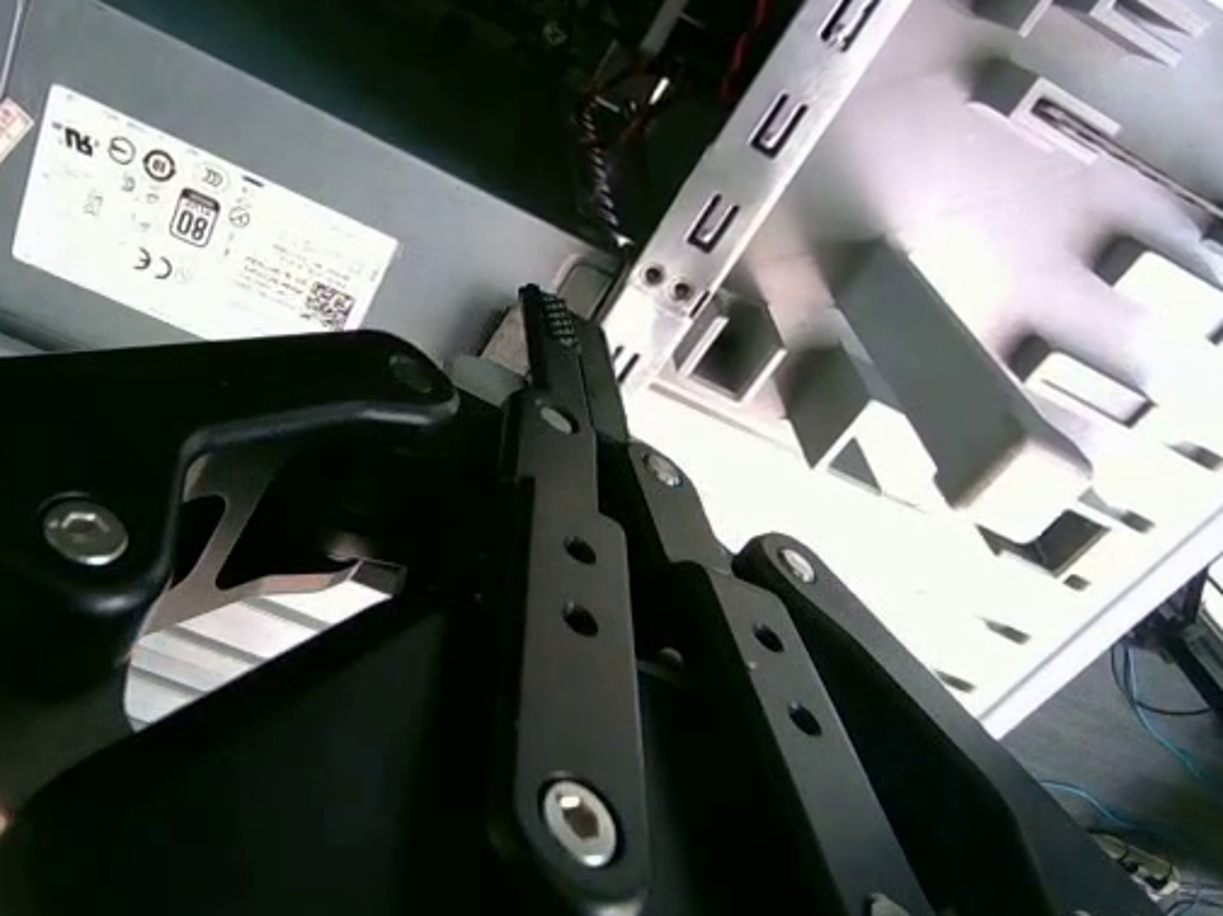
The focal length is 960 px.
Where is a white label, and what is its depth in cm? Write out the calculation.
Pixel: (144, 219)
Edge pixels: (31, 169), (363, 317)
Apparent span = sqrt((363 - 31)**2 + (317 - 169)**2) = 363 px
Actual span ~ 7.7 cm
Distance from the camera = focal length * actual span / apparent span = 960 * 7.7 / 363 = 20.4 cm
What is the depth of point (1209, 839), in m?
1.838
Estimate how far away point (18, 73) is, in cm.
19.3
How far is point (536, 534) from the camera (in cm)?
9.5
